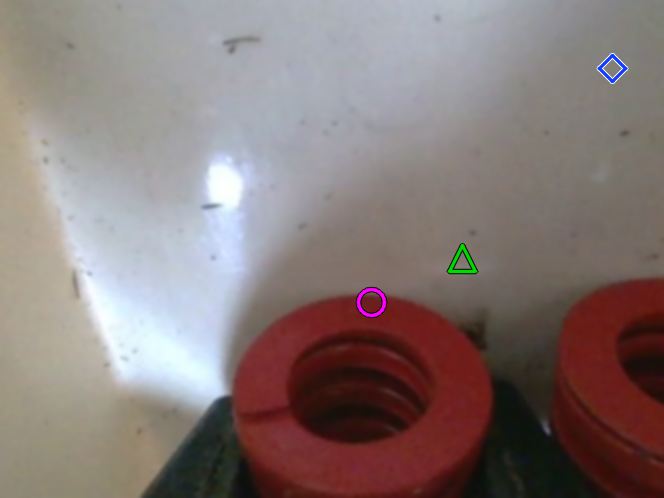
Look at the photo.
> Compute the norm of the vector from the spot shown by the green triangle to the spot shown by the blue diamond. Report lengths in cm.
I get 3.0 centimeters.
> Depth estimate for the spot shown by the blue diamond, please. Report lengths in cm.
6.9 centimeters from the camera.
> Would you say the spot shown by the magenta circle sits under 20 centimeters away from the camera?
yes
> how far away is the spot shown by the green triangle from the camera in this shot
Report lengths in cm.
Estimated at 8.5 centimeters.
